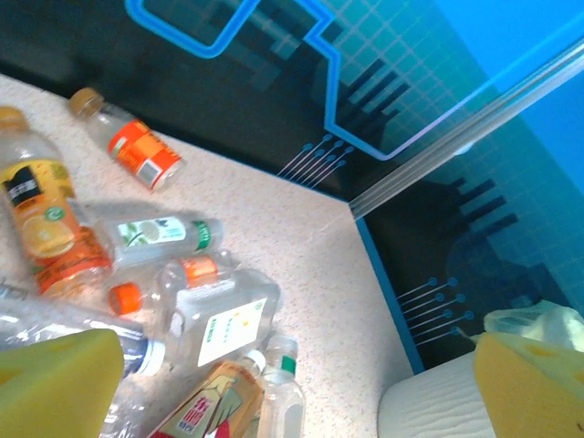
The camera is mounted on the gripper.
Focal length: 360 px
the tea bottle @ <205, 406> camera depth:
32.4 cm
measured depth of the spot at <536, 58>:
66.6 cm
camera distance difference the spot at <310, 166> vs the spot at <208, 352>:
40.2 cm
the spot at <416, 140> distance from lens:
78.8 cm
